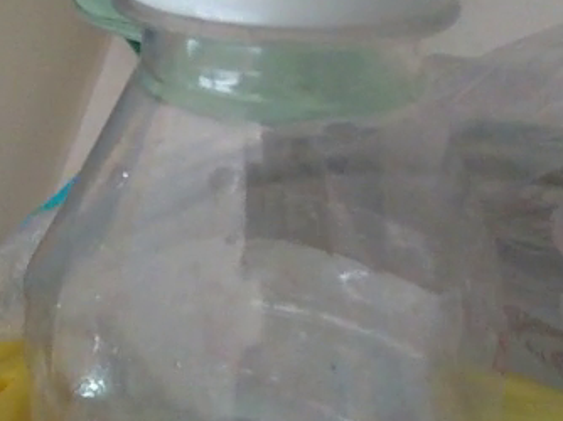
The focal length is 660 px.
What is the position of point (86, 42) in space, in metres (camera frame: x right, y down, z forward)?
(-0.199, -0.171, 0.654)

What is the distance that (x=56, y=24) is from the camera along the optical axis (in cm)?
62.5

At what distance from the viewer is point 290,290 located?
0.071m

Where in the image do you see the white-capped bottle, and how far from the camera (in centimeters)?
[268, 224], 7.5 centimeters

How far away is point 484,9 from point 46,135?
438 mm

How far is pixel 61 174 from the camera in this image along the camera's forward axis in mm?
670

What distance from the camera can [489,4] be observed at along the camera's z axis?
40.0 centimetres

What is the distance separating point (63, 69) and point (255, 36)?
0.623 meters

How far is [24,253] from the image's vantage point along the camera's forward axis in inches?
4.97

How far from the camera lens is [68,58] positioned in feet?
2.112

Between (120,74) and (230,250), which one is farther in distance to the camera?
(120,74)

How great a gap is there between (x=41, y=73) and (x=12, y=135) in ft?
0.220

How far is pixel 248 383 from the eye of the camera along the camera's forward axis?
0.221ft

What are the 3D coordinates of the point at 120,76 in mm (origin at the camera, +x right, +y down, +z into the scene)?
(-147, -122, 590)

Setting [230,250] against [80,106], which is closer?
[230,250]

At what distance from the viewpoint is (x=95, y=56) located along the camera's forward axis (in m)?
0.667

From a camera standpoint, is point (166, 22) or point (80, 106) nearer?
point (166, 22)
